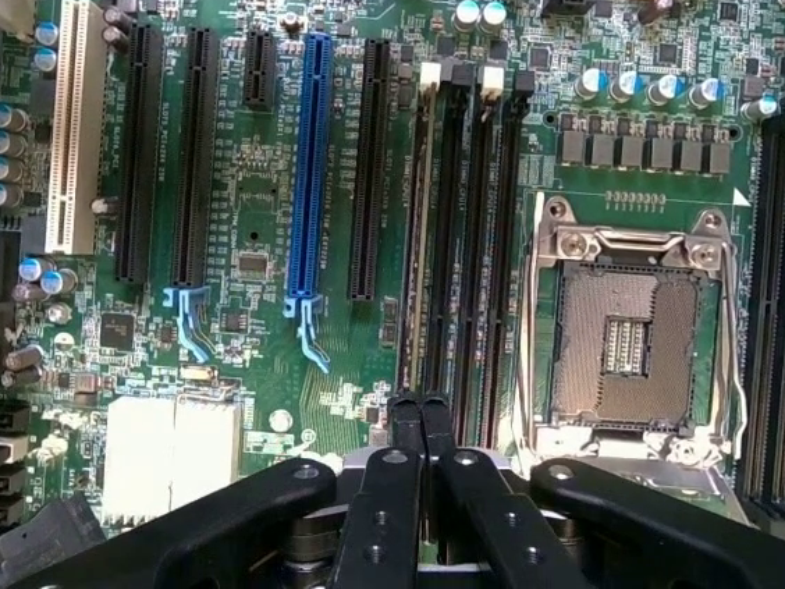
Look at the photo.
Input: Which side should I shove the motherboard @ column 251, row 213 from, left or right, so it slides out of the frame across the closer side edge?
[A] left
[B] right
Output: B
Input: Would the empty processor socket mostly fit inside a crop of the image's right half?
[A] yes
[B] no
Output: A
